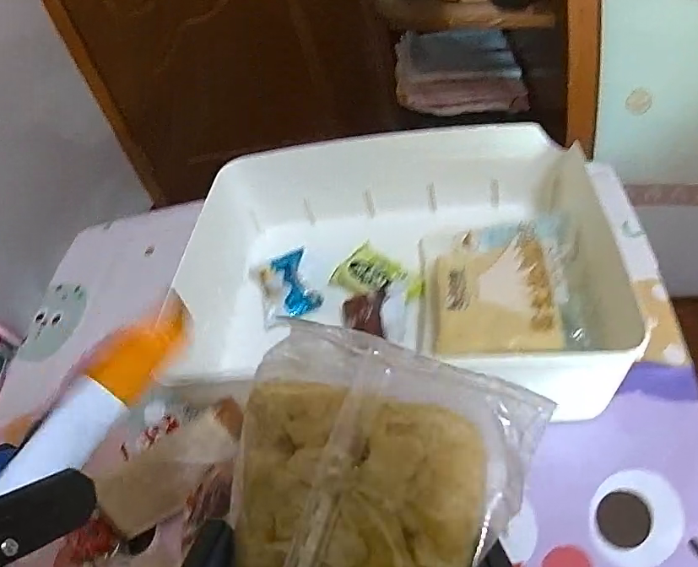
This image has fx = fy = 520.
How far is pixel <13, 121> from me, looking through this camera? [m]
roughly 1.099 m
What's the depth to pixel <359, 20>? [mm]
roughly 1257 mm
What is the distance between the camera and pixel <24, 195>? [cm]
roughly 114.0 cm
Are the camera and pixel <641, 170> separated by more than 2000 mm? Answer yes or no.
no
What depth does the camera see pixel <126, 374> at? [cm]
roughly 14.3 cm
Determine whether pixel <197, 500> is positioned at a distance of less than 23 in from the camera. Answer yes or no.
yes
